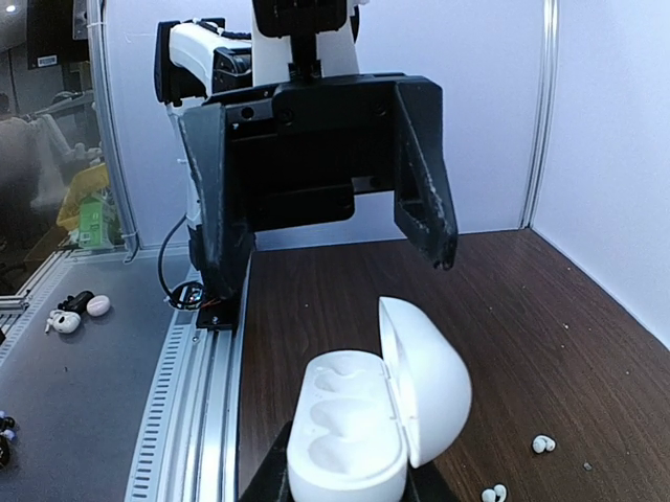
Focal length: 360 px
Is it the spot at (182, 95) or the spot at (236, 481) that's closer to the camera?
spot at (236, 481)
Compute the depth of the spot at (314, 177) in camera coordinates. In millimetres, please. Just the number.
162
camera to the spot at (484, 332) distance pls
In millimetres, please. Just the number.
519
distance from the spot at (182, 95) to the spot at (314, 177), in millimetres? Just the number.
377
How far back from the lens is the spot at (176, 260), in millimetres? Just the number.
718
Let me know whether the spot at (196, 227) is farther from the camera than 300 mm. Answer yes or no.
yes
